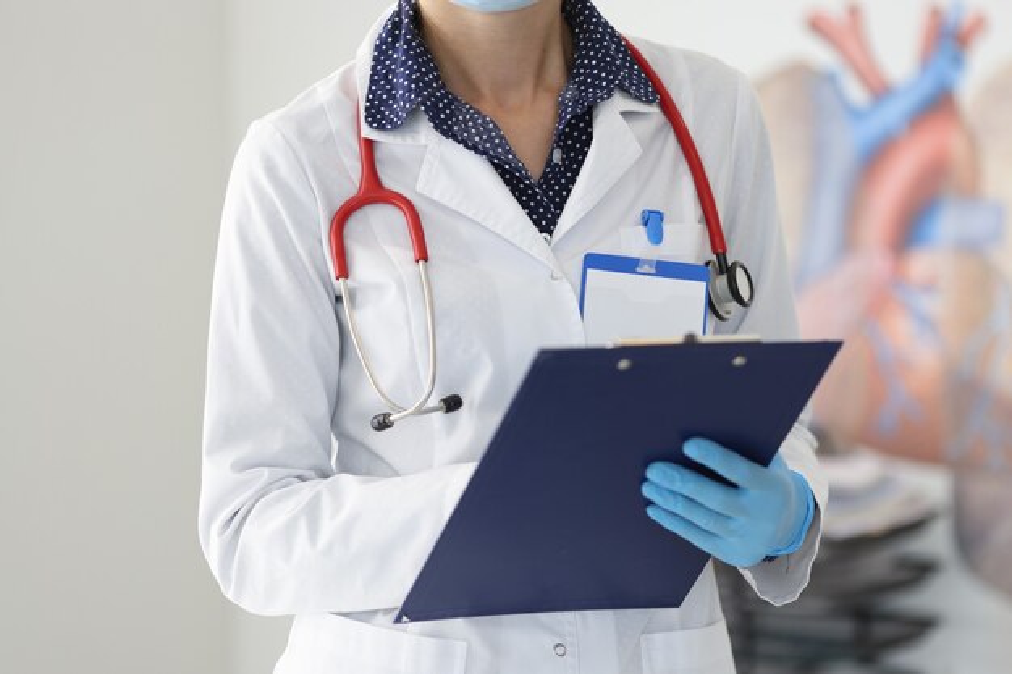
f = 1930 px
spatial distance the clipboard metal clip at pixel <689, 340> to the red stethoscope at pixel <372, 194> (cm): 38
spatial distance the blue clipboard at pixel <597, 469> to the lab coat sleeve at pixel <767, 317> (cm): 38
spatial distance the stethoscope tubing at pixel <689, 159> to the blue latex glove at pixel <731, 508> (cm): 34
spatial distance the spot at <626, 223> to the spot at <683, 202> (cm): 6
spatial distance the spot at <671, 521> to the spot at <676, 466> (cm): 5
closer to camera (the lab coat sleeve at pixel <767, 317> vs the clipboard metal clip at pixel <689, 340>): clipboard metal clip
